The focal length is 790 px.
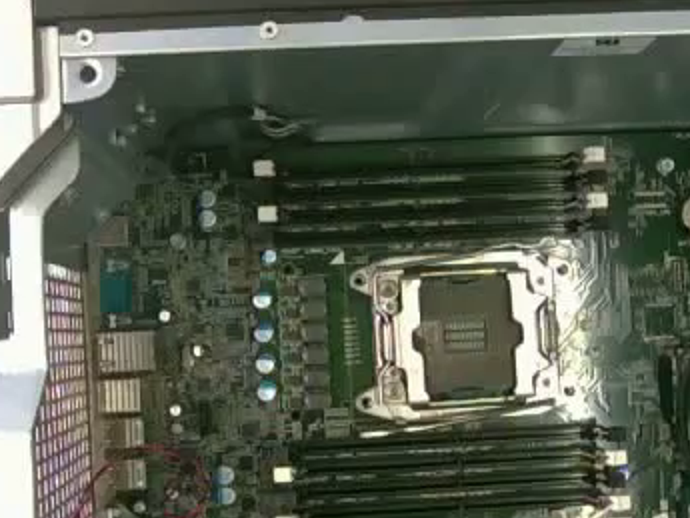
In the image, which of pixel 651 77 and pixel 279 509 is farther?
pixel 279 509

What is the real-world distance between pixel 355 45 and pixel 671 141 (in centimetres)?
21.7

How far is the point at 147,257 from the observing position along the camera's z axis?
1.175ft

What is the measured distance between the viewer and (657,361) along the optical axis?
14.41 inches

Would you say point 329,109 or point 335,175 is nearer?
point 329,109

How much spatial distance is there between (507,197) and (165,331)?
0.168m

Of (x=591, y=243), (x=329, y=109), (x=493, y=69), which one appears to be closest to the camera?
(x=493, y=69)

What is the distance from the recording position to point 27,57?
21.3cm

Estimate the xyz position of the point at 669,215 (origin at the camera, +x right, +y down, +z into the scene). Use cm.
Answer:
(15.1, -2.0, 37.3)

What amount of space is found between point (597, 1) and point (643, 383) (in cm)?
20.2

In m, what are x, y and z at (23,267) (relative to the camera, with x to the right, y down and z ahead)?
(-0.092, 0.002, 0.222)

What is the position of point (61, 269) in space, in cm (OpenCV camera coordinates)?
(-10.7, 0.4, 29.4)

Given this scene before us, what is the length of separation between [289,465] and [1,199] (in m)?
0.173

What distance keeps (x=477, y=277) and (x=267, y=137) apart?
0.373 feet

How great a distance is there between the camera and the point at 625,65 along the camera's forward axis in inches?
10.22

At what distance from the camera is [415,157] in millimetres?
367

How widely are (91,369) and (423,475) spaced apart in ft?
0.504

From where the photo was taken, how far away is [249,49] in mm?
219

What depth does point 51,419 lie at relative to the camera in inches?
10.51

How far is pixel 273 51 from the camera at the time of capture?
0.222 meters

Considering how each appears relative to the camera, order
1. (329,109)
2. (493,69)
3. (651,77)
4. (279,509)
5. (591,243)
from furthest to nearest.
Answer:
(591,243) → (279,509) → (329,109) → (651,77) → (493,69)

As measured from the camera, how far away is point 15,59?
8.37 inches

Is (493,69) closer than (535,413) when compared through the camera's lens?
Yes
